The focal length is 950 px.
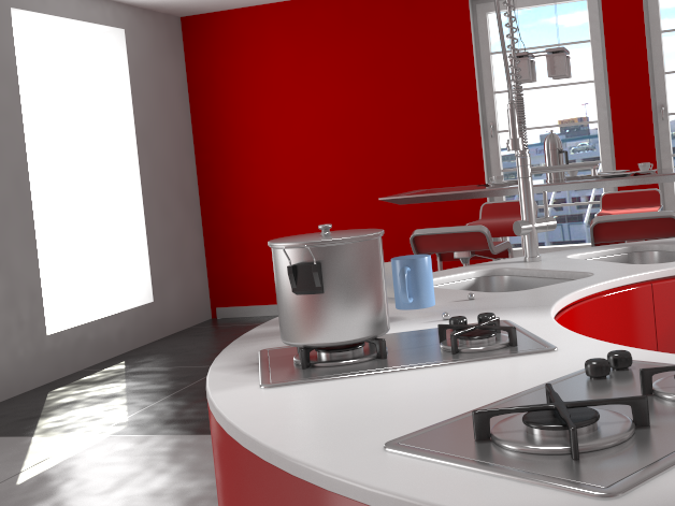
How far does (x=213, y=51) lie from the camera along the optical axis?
8.06 m

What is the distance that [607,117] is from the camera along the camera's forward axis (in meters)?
7.12

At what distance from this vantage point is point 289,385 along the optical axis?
141cm

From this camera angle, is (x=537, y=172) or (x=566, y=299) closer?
(x=566, y=299)

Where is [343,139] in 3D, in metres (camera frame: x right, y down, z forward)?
(0.05, -0.93, 7.75)

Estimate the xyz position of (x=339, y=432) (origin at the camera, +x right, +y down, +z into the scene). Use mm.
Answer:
(3, 211, 1141)

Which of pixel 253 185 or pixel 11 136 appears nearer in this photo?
pixel 11 136

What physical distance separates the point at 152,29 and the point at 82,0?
93cm

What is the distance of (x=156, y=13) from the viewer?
7.76m

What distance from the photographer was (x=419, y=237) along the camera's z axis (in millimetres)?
4634

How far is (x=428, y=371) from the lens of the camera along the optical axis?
4.63ft

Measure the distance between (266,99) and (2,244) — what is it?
277cm

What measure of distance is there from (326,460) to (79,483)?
326 centimetres

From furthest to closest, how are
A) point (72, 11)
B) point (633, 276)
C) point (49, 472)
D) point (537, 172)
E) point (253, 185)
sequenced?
point (253, 185)
point (72, 11)
point (49, 472)
point (537, 172)
point (633, 276)

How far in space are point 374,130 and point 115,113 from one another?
2.03 metres

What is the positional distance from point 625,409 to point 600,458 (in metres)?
0.17

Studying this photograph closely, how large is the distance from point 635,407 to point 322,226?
2.18 ft

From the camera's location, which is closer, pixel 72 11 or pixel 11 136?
pixel 11 136

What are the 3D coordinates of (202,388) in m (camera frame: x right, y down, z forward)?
(-0.77, 0.78, 5.60)

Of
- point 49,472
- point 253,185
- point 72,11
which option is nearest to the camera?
point 49,472

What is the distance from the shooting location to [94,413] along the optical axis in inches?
208

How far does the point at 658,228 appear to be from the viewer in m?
4.26

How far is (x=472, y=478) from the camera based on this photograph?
3.04 ft
